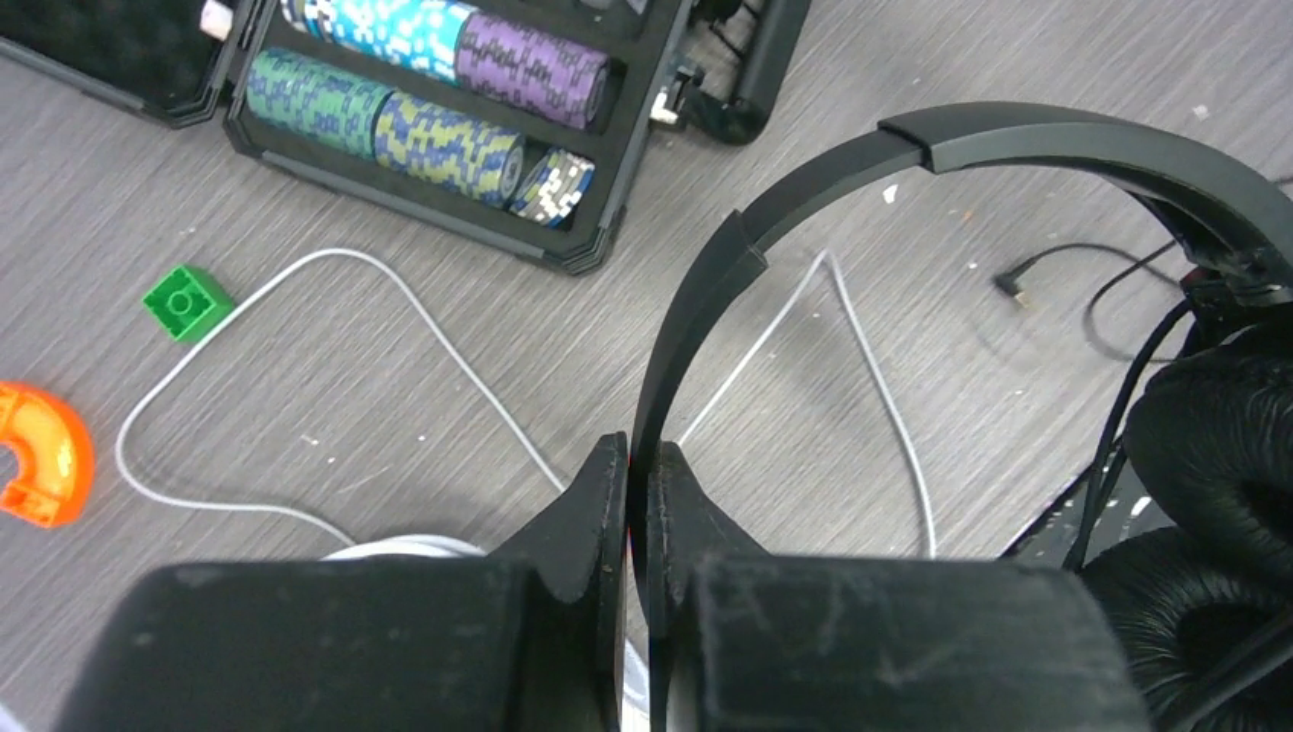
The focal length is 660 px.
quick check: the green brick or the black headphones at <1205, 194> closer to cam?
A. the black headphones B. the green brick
A
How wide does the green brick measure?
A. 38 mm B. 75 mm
A
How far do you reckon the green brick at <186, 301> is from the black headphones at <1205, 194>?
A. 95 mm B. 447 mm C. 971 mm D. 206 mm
B
